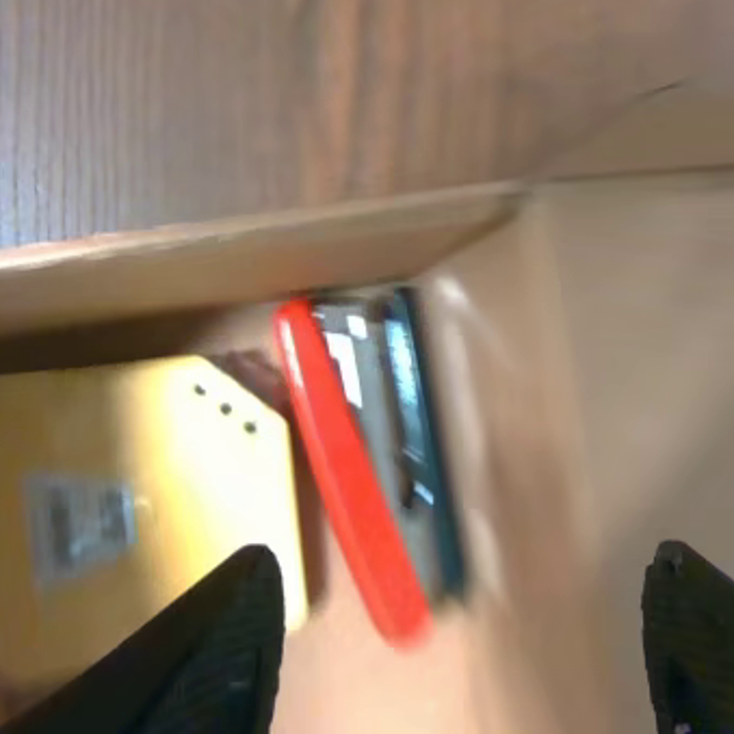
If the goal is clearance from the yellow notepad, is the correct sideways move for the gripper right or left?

right

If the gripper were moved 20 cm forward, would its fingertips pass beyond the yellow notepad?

yes

